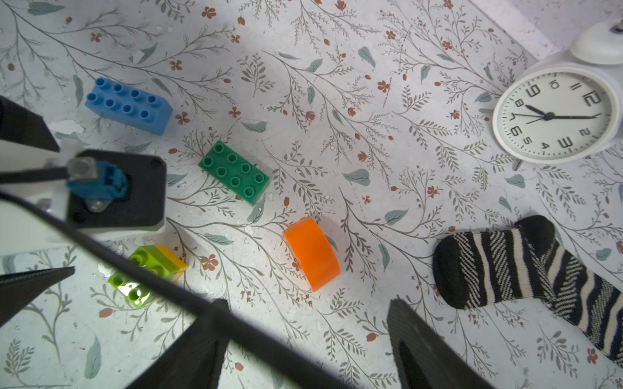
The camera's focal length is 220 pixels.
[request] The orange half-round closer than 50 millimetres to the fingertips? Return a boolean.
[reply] false
